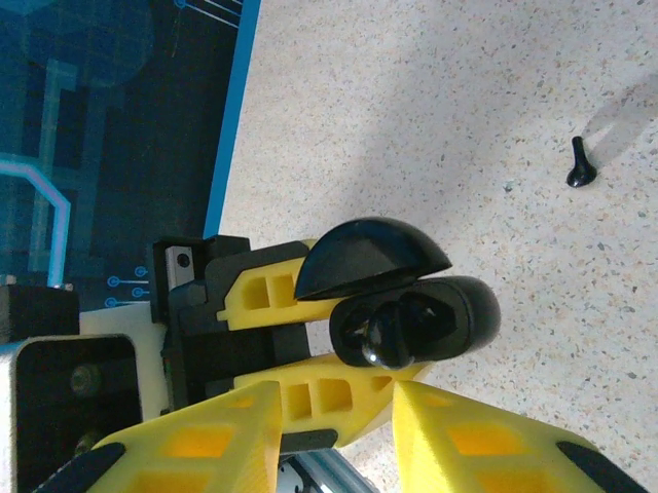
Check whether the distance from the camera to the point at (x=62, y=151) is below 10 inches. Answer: No.
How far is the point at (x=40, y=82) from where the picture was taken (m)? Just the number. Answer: 0.534
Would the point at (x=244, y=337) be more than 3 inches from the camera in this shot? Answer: Yes.
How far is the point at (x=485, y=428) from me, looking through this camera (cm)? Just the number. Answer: 7.0
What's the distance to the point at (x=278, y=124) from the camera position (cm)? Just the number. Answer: 53.1
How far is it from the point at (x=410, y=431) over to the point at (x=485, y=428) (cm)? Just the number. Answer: 1.3
